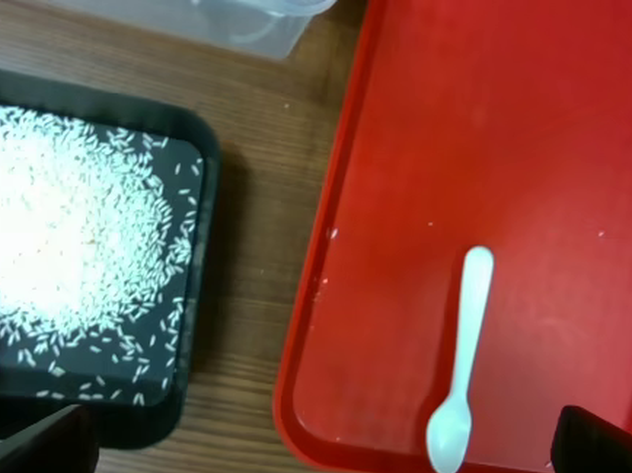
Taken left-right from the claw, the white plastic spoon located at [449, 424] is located 8 centimetres right.
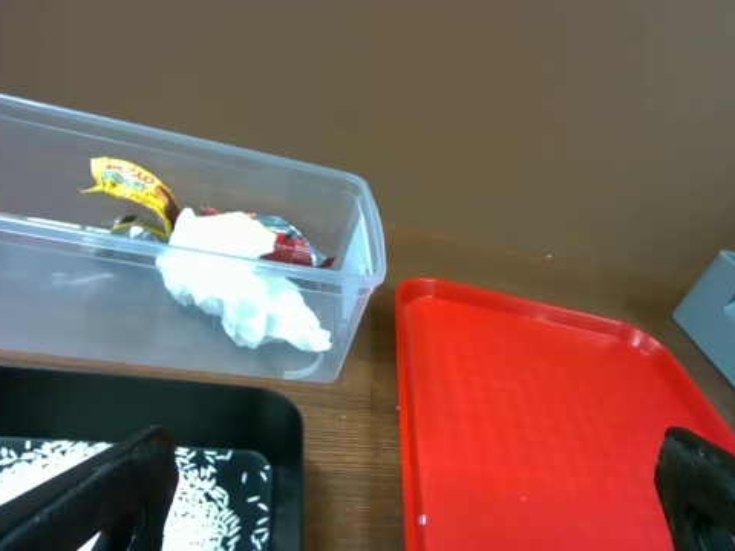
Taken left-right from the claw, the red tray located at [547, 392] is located 11 centimetres right.
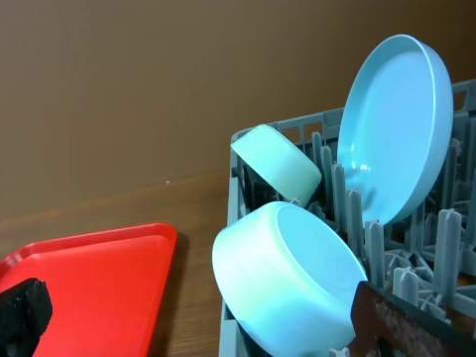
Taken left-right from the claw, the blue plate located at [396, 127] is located 20 centimetres right.
